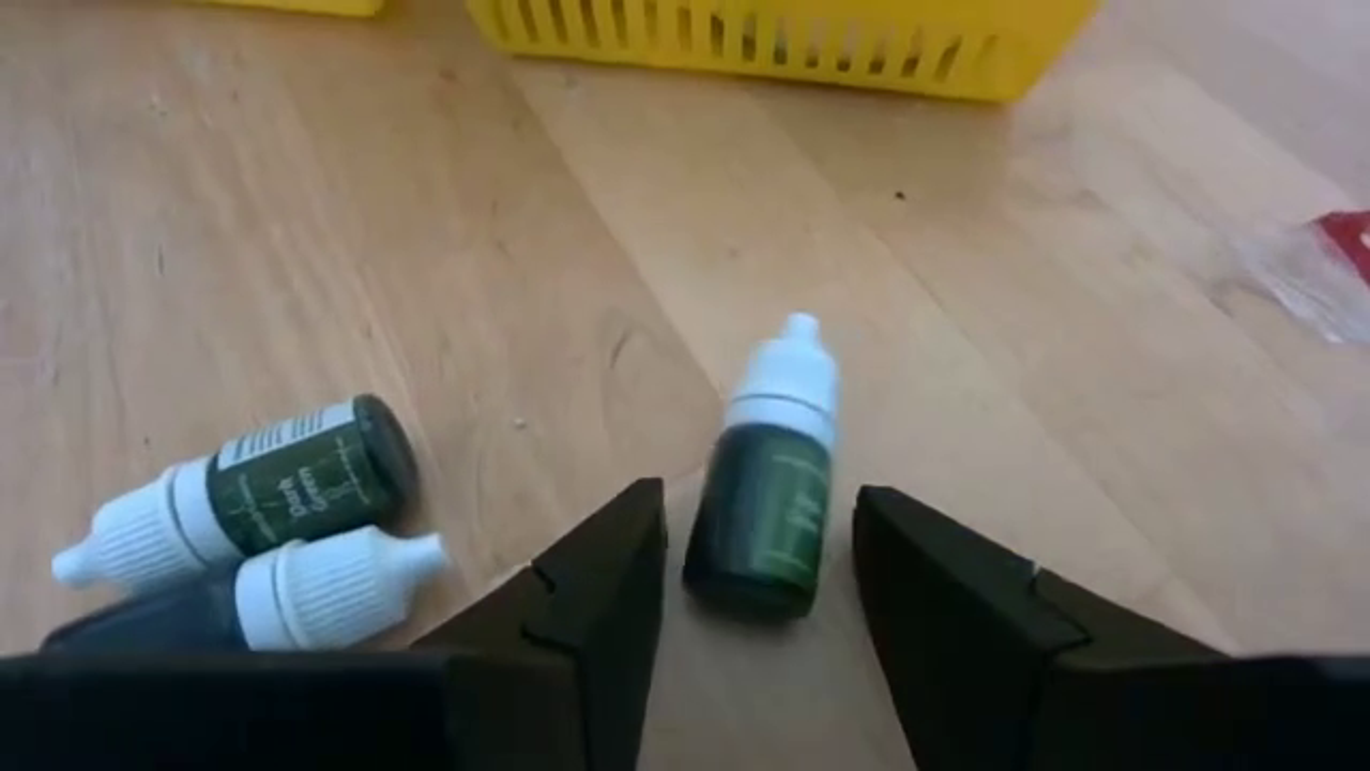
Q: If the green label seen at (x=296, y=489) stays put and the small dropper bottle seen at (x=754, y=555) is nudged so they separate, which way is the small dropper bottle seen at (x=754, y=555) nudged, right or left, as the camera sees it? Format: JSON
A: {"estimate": "right"}
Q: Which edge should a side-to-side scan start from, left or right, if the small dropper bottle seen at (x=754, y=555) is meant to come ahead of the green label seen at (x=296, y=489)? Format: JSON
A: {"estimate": "right"}
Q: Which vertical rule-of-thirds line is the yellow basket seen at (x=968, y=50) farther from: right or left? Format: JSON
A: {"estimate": "left"}
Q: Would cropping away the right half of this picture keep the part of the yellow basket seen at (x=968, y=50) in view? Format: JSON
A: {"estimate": "no"}
